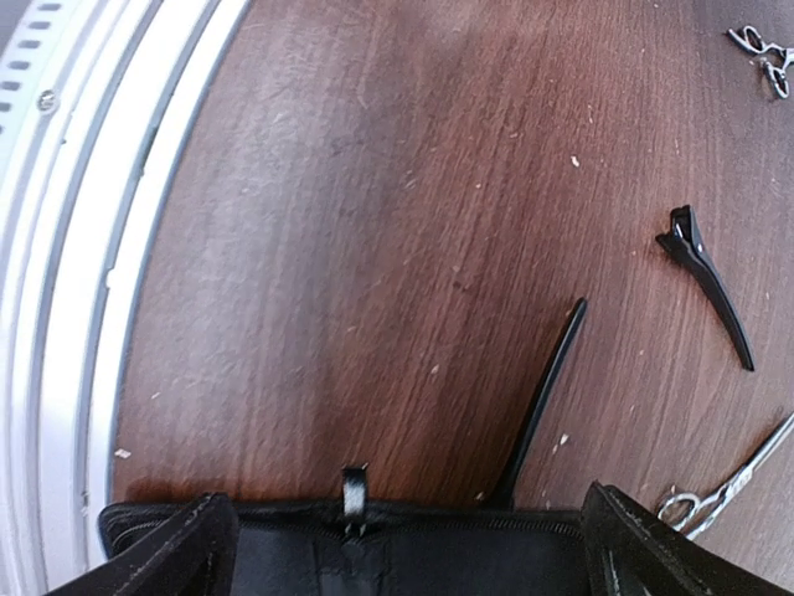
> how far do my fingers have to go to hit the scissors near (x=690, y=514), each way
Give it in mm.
Right 168 mm / down 106 mm / forward 56 mm.
